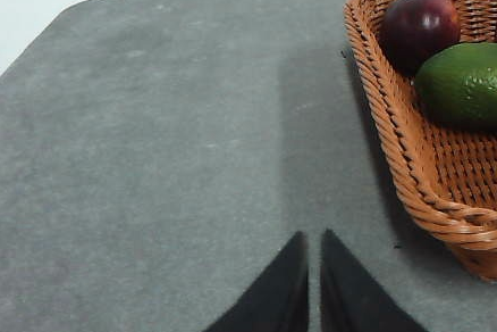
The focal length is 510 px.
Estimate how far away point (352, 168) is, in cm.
33.5
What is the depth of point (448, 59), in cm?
32.3
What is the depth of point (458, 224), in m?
0.20
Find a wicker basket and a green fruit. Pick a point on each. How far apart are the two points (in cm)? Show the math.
Wicker basket: pixel (458, 187), depth ~ 29.4 cm
Green fruit: pixel (473, 86), depth ~ 30.7 cm
Difference in the image plane ~ 5.9 cm
Depth difference = 30.7 - 29.4 = 1.3 cm
Total distance = sqrt(difference in the image plane**2 + depth difference**2) = sqrt(5.9**2 + 1.3**2) = 6.0 cm
